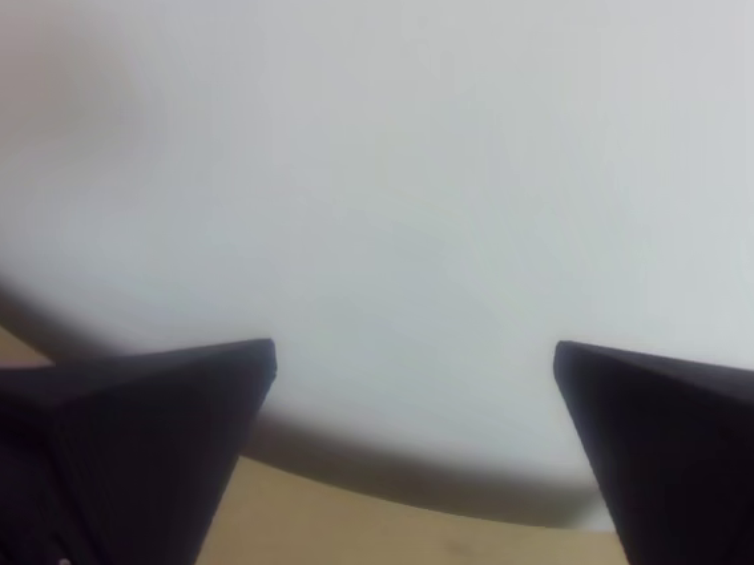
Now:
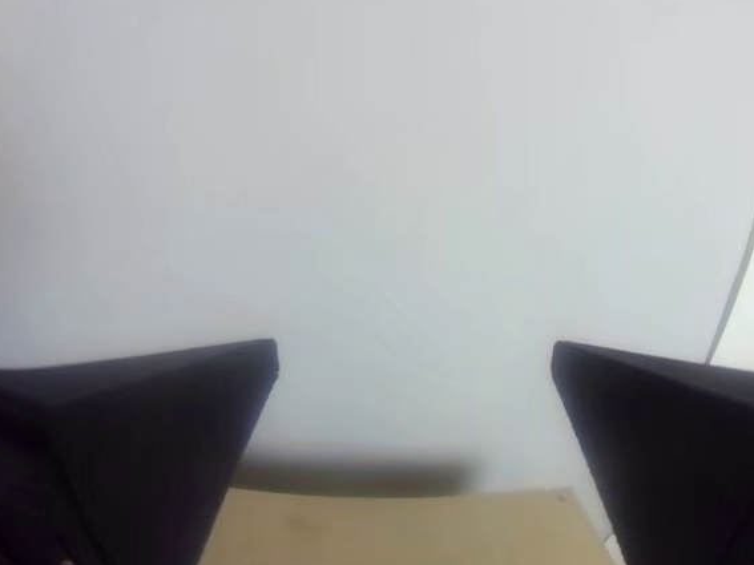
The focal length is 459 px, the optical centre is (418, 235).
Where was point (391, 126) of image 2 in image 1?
[653, 149]
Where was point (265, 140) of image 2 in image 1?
[516, 135]
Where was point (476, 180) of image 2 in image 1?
[715, 221]
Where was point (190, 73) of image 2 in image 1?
[435, 38]
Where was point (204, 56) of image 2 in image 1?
[455, 21]
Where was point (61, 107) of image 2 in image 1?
[250, 45]
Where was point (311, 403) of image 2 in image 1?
[483, 415]
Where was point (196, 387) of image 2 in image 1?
on the gripper
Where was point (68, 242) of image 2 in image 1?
[236, 205]
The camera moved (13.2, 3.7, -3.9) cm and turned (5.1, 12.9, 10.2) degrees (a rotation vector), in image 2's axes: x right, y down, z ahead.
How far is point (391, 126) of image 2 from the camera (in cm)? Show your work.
In image 1: (653, 149)
Lens distortion: too large to triangulate
Depth by eye ~ 43.6 cm
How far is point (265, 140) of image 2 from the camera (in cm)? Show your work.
In image 1: (516, 135)
Lens distortion: too large to triangulate
Depth by eye ~ 41.8 cm
